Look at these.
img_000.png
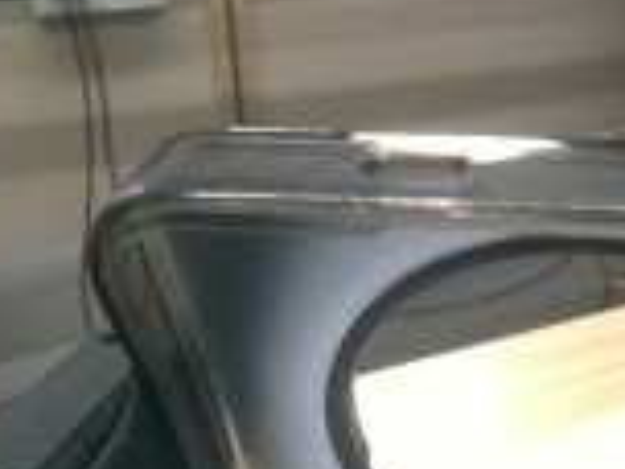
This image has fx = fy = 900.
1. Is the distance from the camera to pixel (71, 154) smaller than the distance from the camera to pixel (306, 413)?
no
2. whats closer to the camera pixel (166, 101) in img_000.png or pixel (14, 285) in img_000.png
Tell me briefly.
Looks like pixel (166, 101) in img_000.png.
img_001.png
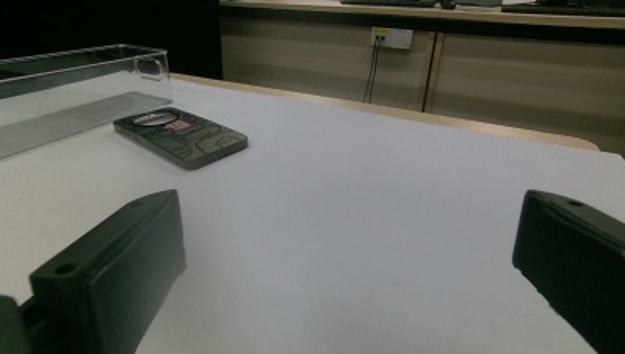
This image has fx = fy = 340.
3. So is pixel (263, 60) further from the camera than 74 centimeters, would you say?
yes
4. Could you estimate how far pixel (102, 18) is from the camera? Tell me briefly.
I'd say 105 centimeters.
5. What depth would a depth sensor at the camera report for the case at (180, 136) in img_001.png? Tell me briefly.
I'd say 37 centimeters.
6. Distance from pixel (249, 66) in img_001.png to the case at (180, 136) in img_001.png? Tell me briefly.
I get 153 centimeters.
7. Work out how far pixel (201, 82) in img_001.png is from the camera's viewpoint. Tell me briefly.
I'd estimate 66 centimeters.
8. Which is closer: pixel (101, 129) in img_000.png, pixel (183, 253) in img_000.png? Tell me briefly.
It looks like pixel (183, 253) in img_000.png is nearer.
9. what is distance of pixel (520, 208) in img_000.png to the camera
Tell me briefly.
Close to 6 centimeters.
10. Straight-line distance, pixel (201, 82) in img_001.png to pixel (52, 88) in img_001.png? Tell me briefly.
The distance is about 32 centimeters.
